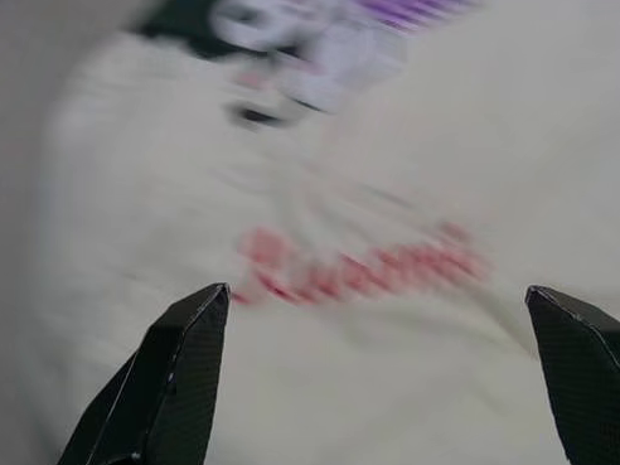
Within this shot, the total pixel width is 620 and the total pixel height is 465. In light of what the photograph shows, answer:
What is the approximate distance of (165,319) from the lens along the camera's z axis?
9.1 centimetres

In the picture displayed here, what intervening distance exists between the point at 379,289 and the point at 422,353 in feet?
0.118

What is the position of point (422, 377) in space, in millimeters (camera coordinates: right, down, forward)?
(49, 63, 219)

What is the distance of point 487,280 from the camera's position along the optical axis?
0.231 m

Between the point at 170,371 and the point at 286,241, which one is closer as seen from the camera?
the point at 170,371

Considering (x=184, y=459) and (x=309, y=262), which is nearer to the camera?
(x=184, y=459)

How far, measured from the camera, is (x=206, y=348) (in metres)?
0.095

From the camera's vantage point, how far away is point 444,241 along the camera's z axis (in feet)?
0.799

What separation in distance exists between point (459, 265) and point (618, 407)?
0.165m

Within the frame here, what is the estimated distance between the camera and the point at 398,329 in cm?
23.2

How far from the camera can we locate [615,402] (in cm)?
7.6

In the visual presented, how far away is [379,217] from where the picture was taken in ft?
0.830

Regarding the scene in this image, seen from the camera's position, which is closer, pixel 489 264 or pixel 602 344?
pixel 602 344

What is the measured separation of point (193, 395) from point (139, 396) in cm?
1.2

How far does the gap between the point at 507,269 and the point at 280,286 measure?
10.8 centimetres

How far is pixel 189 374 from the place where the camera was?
0.280ft

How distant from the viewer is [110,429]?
0.071m

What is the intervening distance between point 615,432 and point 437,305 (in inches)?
6.19

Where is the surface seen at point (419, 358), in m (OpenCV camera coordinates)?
(0.048, 0.056, 0.224)

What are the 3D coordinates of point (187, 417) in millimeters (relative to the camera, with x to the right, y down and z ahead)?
(-19, 29, 82)

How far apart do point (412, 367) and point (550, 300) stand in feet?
0.431
